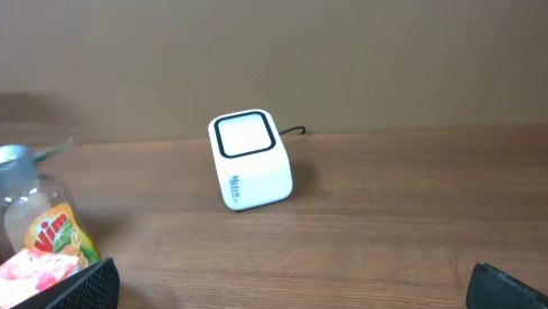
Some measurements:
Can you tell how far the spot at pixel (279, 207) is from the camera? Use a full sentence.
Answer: The range from the camera to the spot at pixel (279, 207) is 0.453 m.
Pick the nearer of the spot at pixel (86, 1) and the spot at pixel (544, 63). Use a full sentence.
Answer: Between the spot at pixel (86, 1) and the spot at pixel (544, 63), the one that comes first in depth is the spot at pixel (544, 63).
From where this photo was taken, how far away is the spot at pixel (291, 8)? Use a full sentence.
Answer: Along the camera's viewing axis, the spot at pixel (291, 8) is 0.545 m out.
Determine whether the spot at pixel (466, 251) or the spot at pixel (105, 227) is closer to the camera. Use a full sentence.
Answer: Out of the spot at pixel (466, 251) and the spot at pixel (105, 227), closest to the camera is the spot at pixel (466, 251).
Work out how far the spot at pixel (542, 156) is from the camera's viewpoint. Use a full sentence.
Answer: Relative to the camera, the spot at pixel (542, 156) sits at a depth of 0.465 m.
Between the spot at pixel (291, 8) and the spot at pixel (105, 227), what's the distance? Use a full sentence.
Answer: As the crow flies, the spot at pixel (291, 8) to the spot at pixel (105, 227) is 0.402 m.
